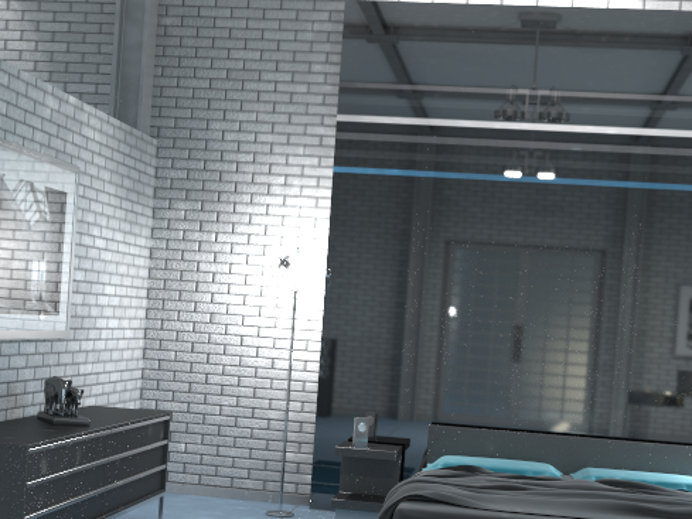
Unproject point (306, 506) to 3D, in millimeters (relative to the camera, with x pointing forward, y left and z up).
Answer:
(8645, 276, -1725)

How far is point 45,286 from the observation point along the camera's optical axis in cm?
700

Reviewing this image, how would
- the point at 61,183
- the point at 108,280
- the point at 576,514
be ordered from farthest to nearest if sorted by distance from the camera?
1. the point at 108,280
2. the point at 61,183
3. the point at 576,514

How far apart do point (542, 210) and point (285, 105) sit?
6.38 ft

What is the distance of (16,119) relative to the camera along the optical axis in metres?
6.54

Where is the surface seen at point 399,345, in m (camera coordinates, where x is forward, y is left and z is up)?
(8.52, -0.37, -0.59)

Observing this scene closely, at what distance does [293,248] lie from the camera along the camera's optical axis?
28.9ft

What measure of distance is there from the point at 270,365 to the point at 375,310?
2.83 ft

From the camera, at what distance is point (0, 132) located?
20.8ft

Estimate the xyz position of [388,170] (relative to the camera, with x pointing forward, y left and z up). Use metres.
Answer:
(8.60, -0.29, 0.60)

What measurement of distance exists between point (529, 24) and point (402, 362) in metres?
2.41

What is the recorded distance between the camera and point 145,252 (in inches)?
348

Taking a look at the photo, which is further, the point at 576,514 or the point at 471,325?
the point at 471,325

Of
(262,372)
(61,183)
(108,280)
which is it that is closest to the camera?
(61,183)

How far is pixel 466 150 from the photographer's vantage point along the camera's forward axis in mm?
8533

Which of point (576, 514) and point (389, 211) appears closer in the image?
point (576, 514)

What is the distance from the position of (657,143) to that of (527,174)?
0.87 m

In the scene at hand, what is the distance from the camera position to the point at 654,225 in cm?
833

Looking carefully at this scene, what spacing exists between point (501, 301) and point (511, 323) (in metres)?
0.16

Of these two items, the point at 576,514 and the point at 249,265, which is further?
the point at 249,265

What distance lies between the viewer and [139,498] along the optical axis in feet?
23.5

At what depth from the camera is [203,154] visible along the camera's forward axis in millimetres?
8944

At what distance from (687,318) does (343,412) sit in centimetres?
237
